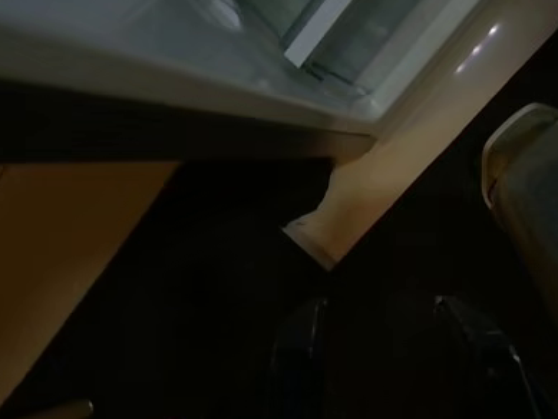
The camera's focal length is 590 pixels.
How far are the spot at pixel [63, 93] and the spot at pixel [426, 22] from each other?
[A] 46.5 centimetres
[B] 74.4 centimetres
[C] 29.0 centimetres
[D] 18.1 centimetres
A
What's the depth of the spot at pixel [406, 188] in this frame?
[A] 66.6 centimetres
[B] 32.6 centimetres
A
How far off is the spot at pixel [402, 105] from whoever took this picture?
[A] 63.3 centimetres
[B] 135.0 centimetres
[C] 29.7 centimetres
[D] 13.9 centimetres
A
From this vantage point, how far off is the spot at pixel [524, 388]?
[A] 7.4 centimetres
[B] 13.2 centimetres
A
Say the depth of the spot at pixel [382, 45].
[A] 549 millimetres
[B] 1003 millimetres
A
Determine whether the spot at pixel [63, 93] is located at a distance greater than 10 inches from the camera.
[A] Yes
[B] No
B
